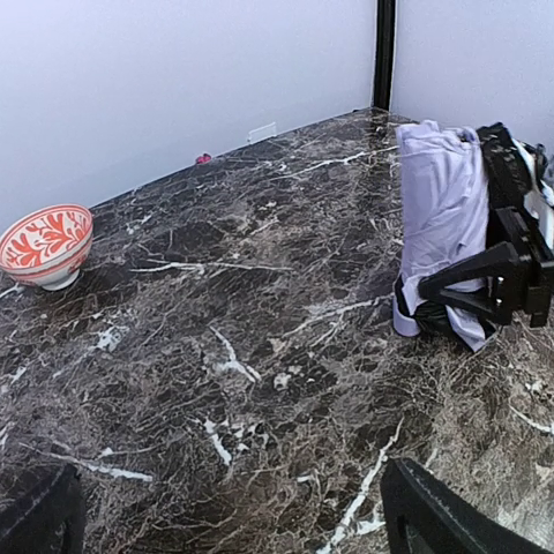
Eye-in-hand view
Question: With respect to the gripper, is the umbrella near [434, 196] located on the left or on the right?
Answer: Easy: right.

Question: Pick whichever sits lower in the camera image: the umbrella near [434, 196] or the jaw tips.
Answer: In the camera image, the jaw tips appear lower than the umbrella near [434, 196].

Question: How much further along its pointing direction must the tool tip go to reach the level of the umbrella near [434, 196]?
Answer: Close to 176 millimetres.

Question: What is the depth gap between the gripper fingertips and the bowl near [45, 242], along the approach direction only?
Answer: Approximately 344 millimetres.

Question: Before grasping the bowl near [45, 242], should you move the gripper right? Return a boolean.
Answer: False

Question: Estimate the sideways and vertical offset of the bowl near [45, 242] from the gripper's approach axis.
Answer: Move the gripper 214 millimetres to the left and 49 millimetres down.

